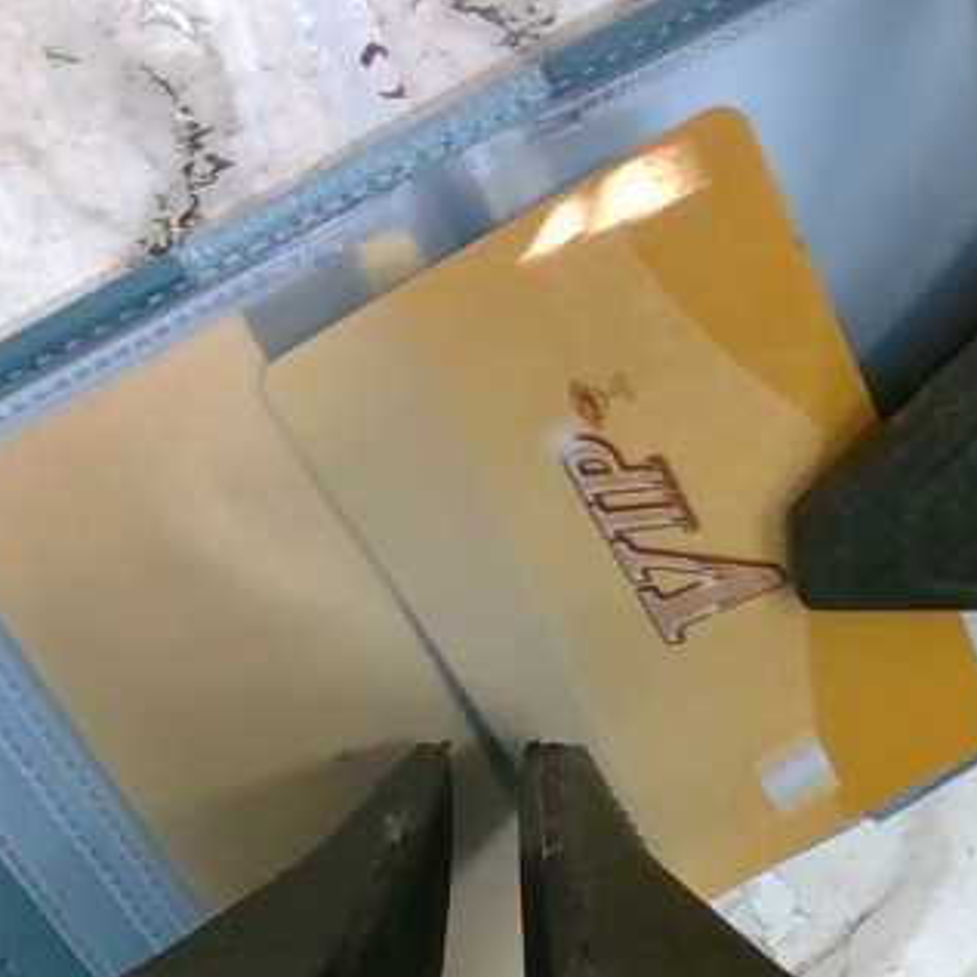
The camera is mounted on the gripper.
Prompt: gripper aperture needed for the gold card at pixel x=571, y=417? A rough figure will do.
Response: 0.05 m

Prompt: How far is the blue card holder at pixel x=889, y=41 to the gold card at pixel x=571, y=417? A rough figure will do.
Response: 0.06 m

